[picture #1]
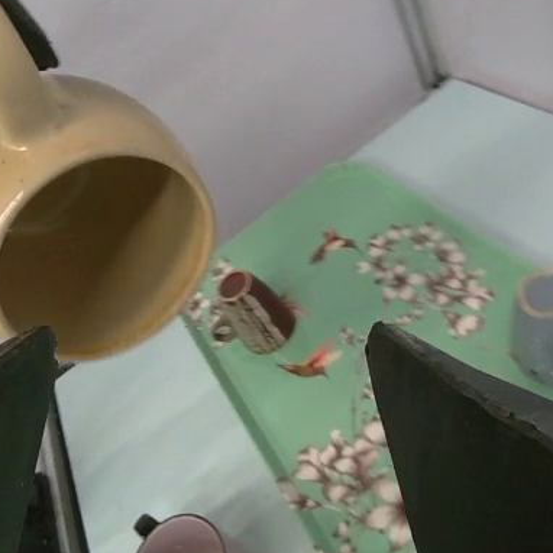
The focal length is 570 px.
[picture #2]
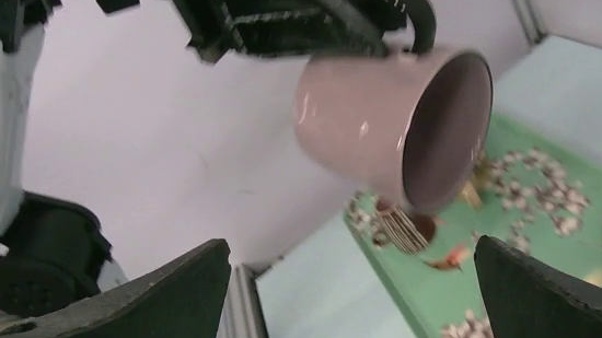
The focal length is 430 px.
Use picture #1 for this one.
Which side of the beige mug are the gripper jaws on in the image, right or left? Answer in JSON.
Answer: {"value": "right"}
